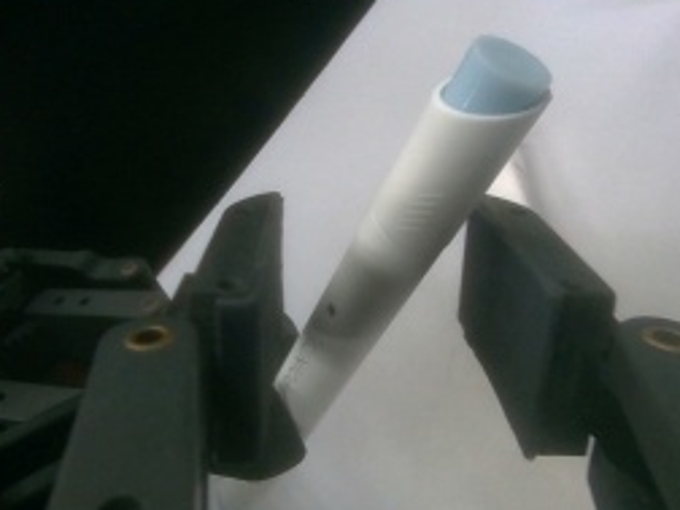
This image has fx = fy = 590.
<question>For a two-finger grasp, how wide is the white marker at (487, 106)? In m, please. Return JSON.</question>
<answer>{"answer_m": 0.012}</answer>
